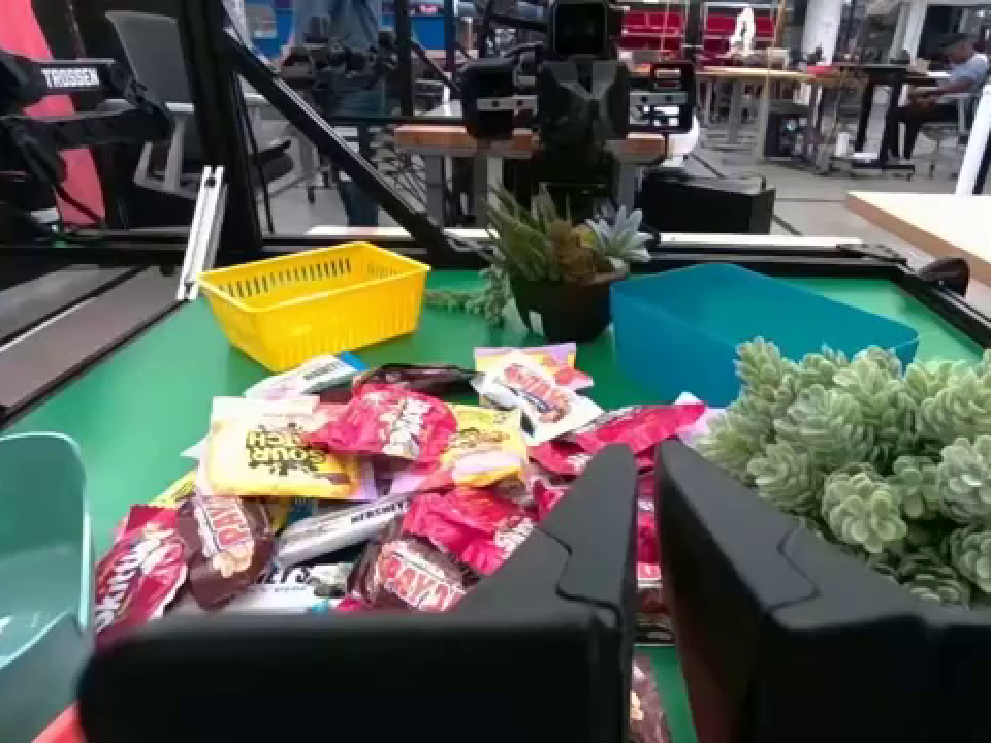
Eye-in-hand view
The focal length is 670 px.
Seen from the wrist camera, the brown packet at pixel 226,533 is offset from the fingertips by 16.0 centimeters to the left.
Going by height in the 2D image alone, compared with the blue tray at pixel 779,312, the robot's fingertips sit lower.
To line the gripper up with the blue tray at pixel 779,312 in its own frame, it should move 14.9 centimeters to the right and 8.3 centimeters down.
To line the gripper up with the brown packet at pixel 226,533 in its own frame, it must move 11.1 centimeters down.
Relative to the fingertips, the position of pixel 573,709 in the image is lower.
